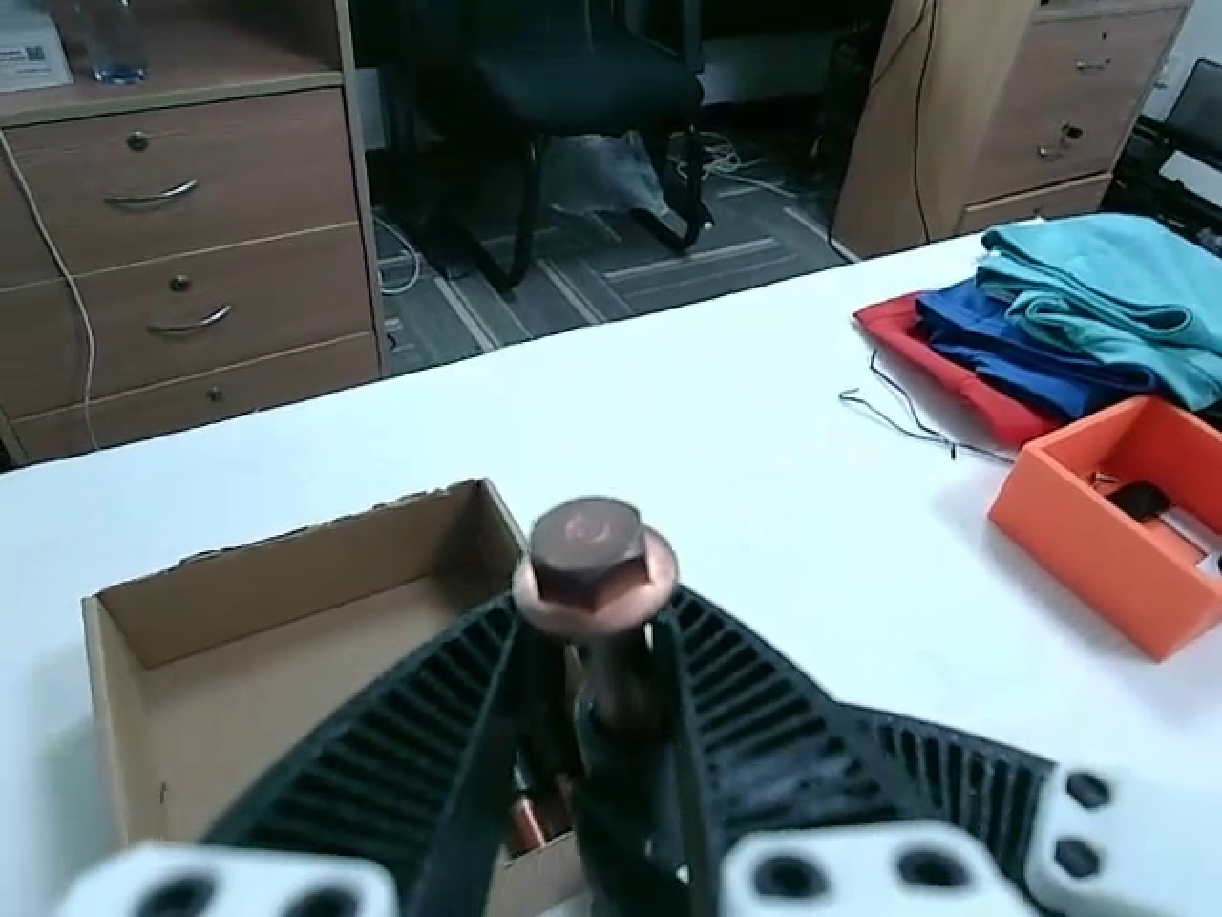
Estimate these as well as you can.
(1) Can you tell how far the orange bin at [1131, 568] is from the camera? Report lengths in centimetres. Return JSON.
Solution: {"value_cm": 38.4}
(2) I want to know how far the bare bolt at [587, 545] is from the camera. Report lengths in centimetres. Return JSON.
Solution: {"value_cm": 11.5}
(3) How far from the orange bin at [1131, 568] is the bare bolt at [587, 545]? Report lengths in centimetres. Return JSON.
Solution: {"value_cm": 35.9}
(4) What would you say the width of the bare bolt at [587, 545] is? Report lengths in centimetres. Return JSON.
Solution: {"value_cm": 1.5}
